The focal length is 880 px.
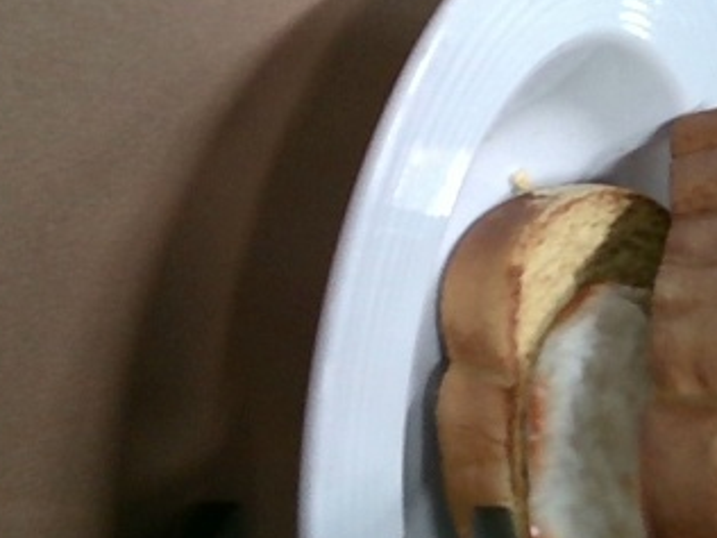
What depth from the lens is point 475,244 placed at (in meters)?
0.196

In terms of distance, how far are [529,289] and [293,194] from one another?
0.192 ft

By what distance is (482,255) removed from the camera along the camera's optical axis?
194 millimetres

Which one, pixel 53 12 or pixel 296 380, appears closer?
pixel 53 12

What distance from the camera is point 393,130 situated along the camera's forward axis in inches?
5.27

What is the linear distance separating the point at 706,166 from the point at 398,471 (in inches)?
4.49

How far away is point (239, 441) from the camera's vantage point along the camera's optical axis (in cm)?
16.2

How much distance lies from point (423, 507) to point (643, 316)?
70 millimetres

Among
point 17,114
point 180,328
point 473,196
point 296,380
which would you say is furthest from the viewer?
point 473,196

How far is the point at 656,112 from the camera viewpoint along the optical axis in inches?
9.09

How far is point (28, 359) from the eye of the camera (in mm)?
128

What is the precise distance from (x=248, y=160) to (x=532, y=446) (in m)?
0.082

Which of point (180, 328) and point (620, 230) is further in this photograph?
point (620, 230)

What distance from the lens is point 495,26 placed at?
15.3 centimetres

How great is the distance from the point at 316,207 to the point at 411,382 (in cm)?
4.2

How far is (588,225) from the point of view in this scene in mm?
210

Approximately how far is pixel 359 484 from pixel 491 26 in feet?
0.266

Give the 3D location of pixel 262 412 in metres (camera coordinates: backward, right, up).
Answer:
(-0.166, -0.018, -0.027)

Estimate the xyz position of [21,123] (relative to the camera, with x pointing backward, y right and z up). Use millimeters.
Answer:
(-123, -46, 20)

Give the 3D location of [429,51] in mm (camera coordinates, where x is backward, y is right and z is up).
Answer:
(-137, 11, 34)

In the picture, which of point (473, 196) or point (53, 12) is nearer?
point (53, 12)

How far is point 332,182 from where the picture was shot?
173mm

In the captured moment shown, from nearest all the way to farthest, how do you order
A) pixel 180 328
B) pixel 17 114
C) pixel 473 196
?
pixel 17 114, pixel 180 328, pixel 473 196
